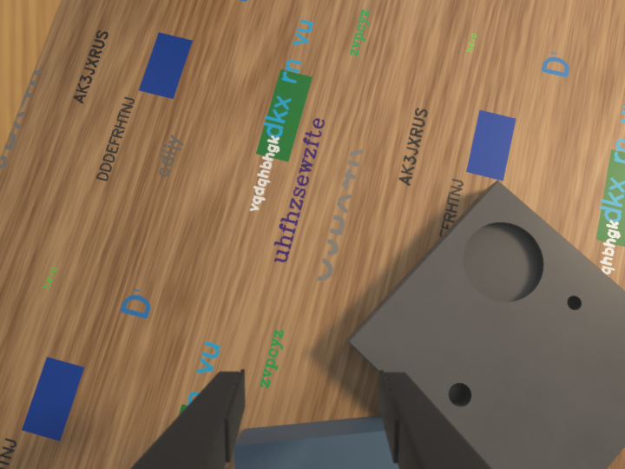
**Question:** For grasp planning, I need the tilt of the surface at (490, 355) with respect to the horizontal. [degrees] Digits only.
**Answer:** 0

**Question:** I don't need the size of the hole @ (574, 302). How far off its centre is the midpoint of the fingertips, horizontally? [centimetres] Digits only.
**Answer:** 11.1

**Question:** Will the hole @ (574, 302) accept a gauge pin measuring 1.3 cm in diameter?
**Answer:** no

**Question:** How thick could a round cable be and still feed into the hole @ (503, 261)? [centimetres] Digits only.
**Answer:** 3.4

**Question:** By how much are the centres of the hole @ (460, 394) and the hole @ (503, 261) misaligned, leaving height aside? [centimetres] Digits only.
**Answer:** 5.7

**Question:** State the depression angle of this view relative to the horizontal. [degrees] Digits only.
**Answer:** 80

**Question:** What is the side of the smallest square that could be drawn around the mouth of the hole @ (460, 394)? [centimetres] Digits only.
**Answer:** 0.9

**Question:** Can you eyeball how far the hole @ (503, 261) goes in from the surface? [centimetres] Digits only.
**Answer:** 0.5

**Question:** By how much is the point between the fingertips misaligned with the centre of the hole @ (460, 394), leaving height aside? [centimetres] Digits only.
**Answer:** 5.9

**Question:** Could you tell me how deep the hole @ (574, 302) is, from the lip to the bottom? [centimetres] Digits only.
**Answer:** 0.5

